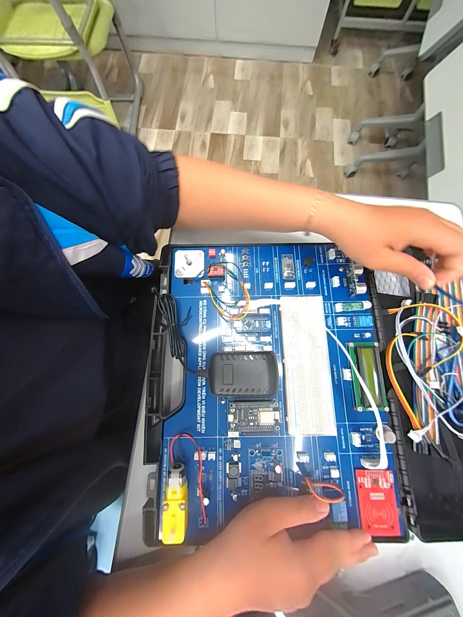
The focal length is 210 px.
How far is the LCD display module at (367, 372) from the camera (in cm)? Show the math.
Endpoints: (356, 342), (368, 410)
True span: about 8.4 cm
Span in pixels = sqrt((368 - 356)^2 + (410 - 342)^2) = 69 px
Distance = focal length * true span / span in pixels = 210 * 8.4 / 69 = 25.6 cm
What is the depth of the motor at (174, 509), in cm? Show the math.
Endpoints: (177, 462), (174, 545)
True span: about 8.6 cm
Span in pixels = sqrt((177 - 174)^2 + (545 - 462)^2) = 83 px
Distance = focal length * true span / span in pixels = 210 * 8.6 / 83 = 21.8 cm
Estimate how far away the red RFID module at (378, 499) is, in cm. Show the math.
Endpoints: (374, 469), (382, 537)
True span: about 7.5 cm
Span in pixels = sqrt((382 - 374)^2 + (537 - 469)^2) = 68 px
Distance = focal length * true span / span in pixels = 210 * 7.5 / 68 = 23.2 cm
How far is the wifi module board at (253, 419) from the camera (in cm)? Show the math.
Endpoints: (227, 419), (280, 419)
True span: about 6.2 cm
Span in pixels = 280 - 227 = 53 px
Distance = focal length * true span / span in pixels = 210 * 6.2 / 53 = 24.6 cm
